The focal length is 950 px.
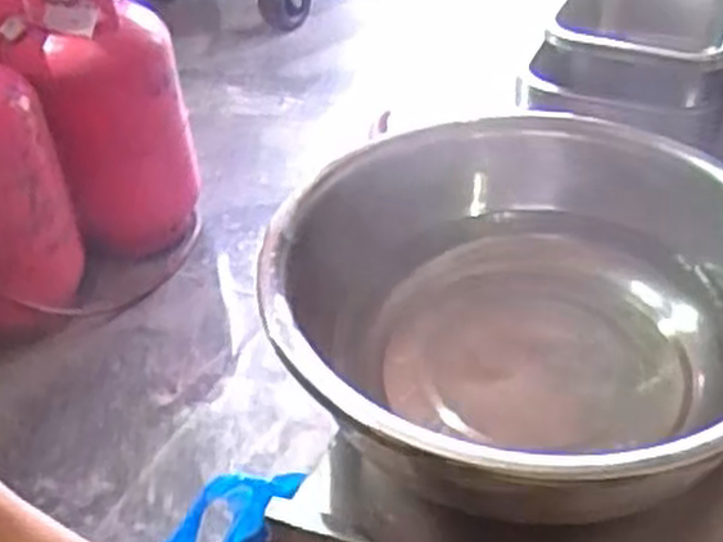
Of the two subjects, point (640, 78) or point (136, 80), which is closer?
point (640, 78)

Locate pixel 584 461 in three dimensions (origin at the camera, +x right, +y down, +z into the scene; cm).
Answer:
(12.7, 10.8, 52.7)

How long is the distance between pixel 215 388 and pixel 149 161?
527mm

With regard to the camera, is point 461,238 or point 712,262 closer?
point 712,262

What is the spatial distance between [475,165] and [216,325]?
51.03 inches

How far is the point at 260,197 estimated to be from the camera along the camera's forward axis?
2299mm

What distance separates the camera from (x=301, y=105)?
2714mm

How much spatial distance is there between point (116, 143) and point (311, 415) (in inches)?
28.12

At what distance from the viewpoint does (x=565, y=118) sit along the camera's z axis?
803mm

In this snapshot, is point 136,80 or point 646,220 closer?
point 646,220

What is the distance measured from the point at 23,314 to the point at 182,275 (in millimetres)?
333

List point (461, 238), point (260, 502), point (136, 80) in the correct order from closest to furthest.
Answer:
point (461, 238) → point (260, 502) → point (136, 80)

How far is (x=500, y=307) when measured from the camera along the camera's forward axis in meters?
0.78

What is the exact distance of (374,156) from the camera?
2.578 ft

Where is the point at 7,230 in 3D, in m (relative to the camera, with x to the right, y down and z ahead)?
(-0.604, -0.072, 1.766)

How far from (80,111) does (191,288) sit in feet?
1.38

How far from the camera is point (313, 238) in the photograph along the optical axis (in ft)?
2.52

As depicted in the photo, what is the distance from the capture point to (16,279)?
1.82 meters

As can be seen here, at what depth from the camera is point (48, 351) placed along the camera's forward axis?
197.5 cm

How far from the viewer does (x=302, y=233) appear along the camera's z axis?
76.0cm

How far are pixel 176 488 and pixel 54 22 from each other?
0.89 m

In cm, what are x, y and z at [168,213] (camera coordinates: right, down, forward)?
(-39.5, -12.2, 208.8)

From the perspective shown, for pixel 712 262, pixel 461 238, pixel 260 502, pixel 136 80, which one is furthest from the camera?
pixel 136 80
